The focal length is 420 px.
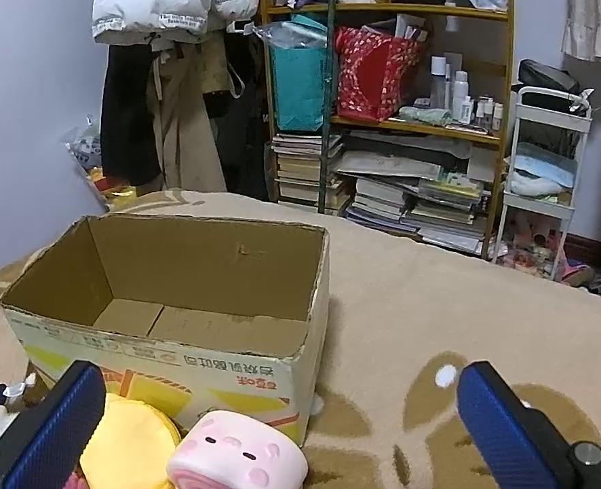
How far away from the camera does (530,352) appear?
362mm

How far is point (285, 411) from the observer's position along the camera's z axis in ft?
0.860

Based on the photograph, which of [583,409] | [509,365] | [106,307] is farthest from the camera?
[106,307]

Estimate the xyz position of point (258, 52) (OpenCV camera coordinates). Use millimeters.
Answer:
(-136, -637, 1286)

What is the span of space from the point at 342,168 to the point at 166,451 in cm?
104.9

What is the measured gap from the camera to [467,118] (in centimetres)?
104.8

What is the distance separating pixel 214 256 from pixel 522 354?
1.029 feet

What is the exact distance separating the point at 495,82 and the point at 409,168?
0.381m

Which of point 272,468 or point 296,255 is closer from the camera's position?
point 272,468

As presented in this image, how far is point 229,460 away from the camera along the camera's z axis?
0.701ft

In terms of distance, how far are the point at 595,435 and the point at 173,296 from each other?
0.430 metres

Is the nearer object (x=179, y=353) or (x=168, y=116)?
(x=179, y=353)

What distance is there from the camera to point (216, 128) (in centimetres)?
127.8

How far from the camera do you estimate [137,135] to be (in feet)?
3.816

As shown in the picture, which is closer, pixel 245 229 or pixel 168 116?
pixel 245 229

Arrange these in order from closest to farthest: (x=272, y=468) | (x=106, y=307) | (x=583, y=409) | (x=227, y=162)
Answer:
1. (x=272, y=468)
2. (x=583, y=409)
3. (x=106, y=307)
4. (x=227, y=162)

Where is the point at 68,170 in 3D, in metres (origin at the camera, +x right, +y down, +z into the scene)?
(-0.790, -0.255, 1.257)

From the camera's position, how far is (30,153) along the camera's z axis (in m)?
1.124

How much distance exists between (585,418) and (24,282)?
0.501m

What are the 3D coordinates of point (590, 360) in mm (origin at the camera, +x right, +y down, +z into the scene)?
(297, 118, 340)

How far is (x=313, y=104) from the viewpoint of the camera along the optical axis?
1.114 m

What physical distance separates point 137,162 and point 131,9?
508 mm

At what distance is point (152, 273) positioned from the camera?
1.329ft
